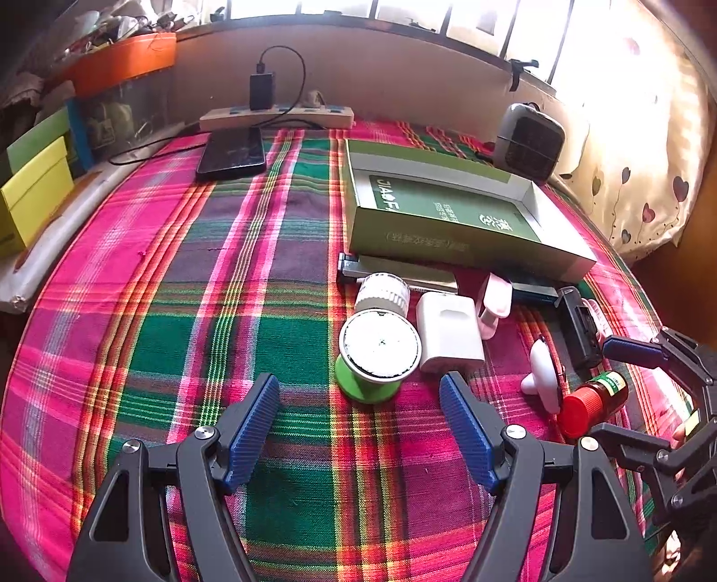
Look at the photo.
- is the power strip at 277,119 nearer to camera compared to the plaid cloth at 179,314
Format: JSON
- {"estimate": false}
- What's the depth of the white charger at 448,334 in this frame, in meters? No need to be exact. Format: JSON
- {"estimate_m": 0.13}
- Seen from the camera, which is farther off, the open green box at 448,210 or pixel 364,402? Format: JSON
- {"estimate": "open green box at 448,210"}
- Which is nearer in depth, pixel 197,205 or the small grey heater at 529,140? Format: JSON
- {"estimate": "pixel 197,205"}
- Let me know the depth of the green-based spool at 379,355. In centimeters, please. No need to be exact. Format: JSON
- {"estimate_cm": 11}
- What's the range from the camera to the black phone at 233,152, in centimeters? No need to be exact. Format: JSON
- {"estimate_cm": 26}
